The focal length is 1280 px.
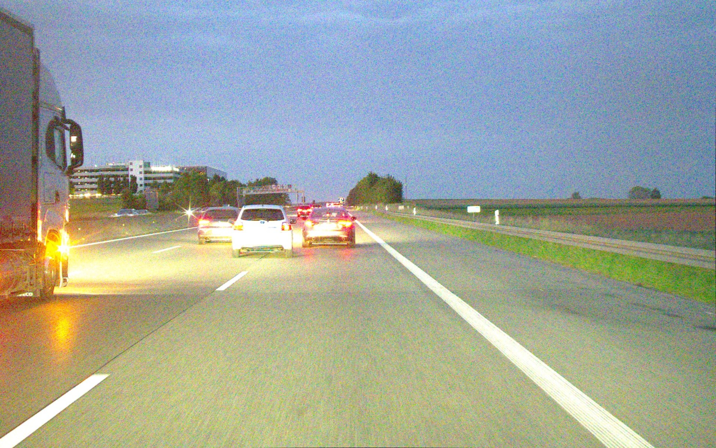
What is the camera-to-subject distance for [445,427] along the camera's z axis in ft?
28.6

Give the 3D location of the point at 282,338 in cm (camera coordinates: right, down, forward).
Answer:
(-82, 132, 1433)

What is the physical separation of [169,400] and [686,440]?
388 cm

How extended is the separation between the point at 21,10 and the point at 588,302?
9409mm

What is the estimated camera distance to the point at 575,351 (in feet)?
42.9

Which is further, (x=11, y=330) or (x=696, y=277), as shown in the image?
(x=696, y=277)

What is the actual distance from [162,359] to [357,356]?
1.92m

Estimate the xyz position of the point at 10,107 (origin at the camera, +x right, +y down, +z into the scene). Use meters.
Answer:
(-4.44, -1.43, 16.43)

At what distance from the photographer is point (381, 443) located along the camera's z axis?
815 cm

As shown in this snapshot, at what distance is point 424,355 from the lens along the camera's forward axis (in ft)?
42.1

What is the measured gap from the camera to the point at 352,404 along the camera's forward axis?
9.59m

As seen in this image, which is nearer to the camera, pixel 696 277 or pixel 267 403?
pixel 267 403

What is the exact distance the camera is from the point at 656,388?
10543mm

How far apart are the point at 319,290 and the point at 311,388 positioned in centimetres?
1160

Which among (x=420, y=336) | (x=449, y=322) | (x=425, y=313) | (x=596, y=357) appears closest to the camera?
(x=596, y=357)

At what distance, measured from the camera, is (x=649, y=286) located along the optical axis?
23.6 m

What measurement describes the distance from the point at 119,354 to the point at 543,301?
895cm

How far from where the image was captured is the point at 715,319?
17.0 meters

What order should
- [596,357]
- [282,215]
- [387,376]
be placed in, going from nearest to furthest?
[387,376] < [596,357] < [282,215]

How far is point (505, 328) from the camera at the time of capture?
608 inches

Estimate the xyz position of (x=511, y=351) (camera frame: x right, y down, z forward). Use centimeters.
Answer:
(160, 134, 1311)

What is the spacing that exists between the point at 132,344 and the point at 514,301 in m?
7.84

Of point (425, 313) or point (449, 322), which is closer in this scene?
point (449, 322)
